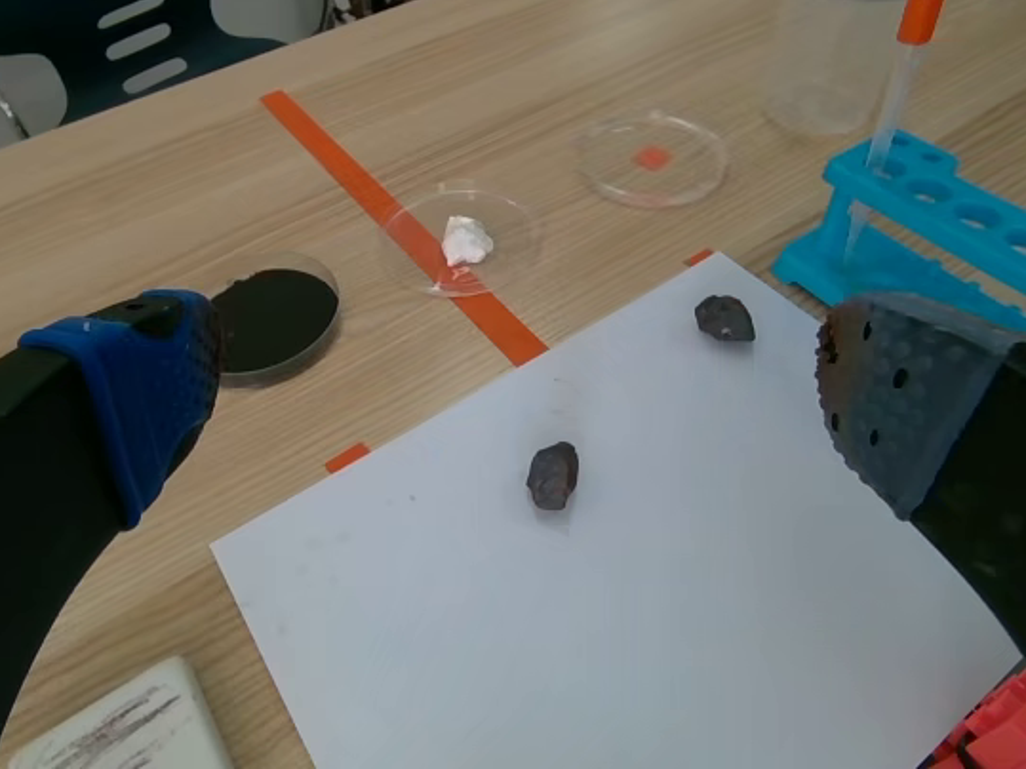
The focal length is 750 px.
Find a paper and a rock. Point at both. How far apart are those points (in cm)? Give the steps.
Paper: at (724, 606), depth ≈ 28.1 cm
Rock: at (554, 465), depth ≈ 30.8 cm
Difference across the image ≈ 7.8 cm
Depth difference = 30.8 − 28.1 = 2.7 cm
Total distance = √(difference across the image² + depth difference²) = √(7.8² + 2.7²) = 8.3 cm
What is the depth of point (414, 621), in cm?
28.6
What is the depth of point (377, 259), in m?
0.429
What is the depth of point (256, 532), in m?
0.315
